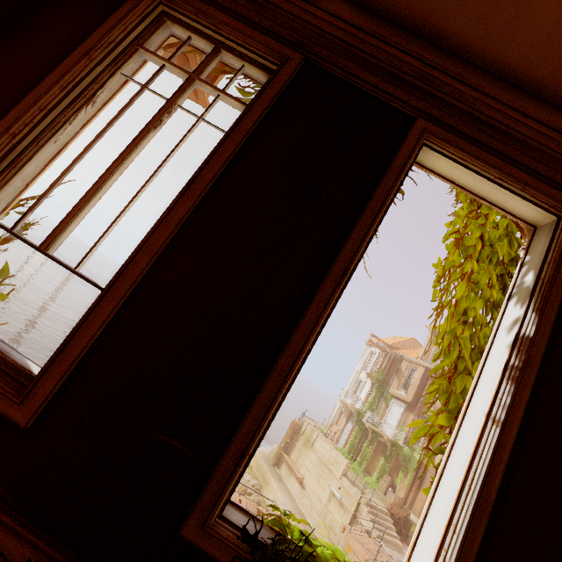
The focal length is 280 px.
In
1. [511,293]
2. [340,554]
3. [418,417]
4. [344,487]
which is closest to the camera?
[340,554]

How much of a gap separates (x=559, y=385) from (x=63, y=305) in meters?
74.2

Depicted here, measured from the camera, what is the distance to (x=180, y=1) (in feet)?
6.77

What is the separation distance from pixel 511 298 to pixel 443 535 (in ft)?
4.86

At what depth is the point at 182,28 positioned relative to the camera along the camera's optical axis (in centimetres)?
218

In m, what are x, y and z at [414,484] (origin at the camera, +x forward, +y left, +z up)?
(24.00, -11.44, -17.36)

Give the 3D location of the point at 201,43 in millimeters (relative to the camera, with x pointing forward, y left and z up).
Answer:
(2207, 624, 1866)

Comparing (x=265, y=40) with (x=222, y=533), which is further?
(x=265, y=40)

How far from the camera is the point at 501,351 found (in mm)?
1751

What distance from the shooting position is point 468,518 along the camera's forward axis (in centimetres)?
141

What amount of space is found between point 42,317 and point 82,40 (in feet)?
186

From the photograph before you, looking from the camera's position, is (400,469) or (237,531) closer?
(237,531)

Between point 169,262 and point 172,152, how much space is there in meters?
0.84

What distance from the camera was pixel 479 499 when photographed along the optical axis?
1428 millimetres

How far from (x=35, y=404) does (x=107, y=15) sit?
8.67ft

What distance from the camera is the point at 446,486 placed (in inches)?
62.5

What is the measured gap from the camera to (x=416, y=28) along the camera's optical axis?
201 cm

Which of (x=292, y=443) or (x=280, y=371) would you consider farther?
(x=292, y=443)

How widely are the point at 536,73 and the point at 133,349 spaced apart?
3.10 m

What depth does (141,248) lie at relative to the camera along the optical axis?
1.62m

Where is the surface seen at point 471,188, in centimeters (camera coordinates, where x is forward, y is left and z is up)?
(209, -141, 69)

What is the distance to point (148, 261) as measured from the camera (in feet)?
5.28

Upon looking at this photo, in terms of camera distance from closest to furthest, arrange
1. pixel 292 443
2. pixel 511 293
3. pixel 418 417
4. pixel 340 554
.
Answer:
pixel 340 554, pixel 511 293, pixel 418 417, pixel 292 443
